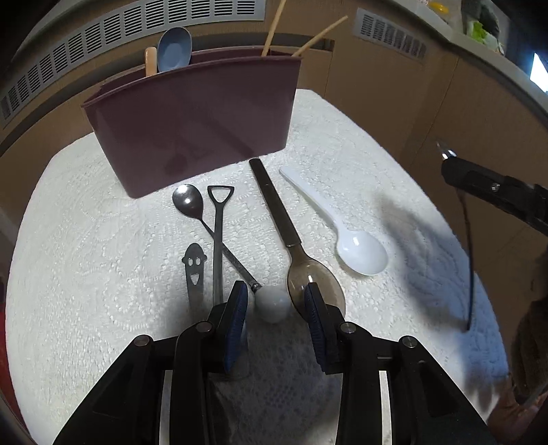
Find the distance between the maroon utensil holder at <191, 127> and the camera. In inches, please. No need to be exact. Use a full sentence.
The maroon utensil holder at <191, 127> is at a depth of 6 in.
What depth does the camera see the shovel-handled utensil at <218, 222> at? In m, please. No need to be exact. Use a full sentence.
The shovel-handled utensil at <218, 222> has a depth from the camera of 0.16 m.
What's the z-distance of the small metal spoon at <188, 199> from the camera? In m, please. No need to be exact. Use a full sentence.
Measured from the camera, the small metal spoon at <188, 199> is 0.16 m away.
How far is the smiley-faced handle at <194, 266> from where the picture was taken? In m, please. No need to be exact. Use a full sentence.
The smiley-faced handle at <194, 266> appears at a camera distance of 0.13 m.
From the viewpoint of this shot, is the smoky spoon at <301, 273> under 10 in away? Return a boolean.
true
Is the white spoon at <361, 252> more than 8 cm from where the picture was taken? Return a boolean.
true
